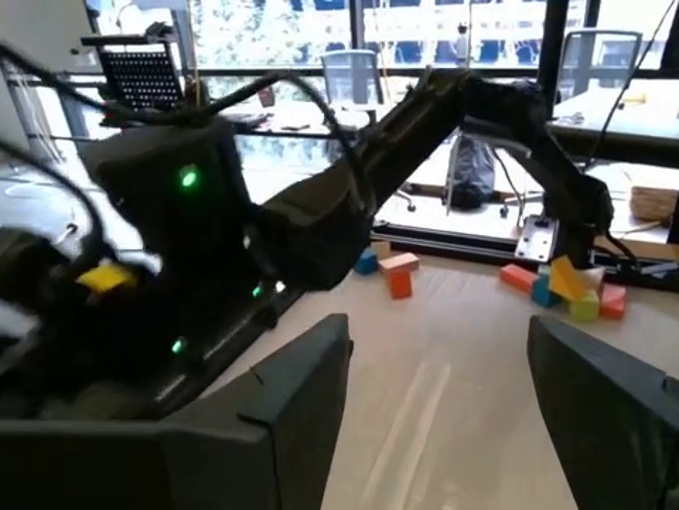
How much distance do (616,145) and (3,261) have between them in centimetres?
97.6

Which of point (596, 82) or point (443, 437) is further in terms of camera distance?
point (596, 82)

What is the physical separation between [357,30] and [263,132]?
1676mm

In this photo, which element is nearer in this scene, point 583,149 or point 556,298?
point 556,298

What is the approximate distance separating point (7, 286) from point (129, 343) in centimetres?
5.7

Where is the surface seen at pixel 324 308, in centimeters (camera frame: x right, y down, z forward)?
(-1.9, 7.4, 64.3)

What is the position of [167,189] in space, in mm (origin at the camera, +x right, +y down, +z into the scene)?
(-86, -33, 240)

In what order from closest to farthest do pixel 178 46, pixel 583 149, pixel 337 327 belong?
pixel 337 327, pixel 583 149, pixel 178 46

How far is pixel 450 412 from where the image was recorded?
1.485 ft

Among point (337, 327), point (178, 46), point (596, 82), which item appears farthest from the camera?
point (596, 82)

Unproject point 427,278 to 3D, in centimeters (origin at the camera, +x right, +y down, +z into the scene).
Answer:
(13.7, 3.6, 69.3)

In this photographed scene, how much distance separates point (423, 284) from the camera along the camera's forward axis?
26.82 inches

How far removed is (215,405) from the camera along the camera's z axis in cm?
6.6

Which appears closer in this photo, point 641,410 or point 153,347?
point 641,410

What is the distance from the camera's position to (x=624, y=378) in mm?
67

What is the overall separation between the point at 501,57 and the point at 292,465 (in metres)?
3.60

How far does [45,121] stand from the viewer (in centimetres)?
464.9

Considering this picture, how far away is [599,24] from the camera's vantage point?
9.110 feet

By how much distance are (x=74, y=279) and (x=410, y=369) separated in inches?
14.88

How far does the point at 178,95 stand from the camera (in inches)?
92.03

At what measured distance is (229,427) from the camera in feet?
0.20

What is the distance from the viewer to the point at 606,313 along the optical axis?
0.56 metres

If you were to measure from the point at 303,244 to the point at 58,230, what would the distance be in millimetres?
3615
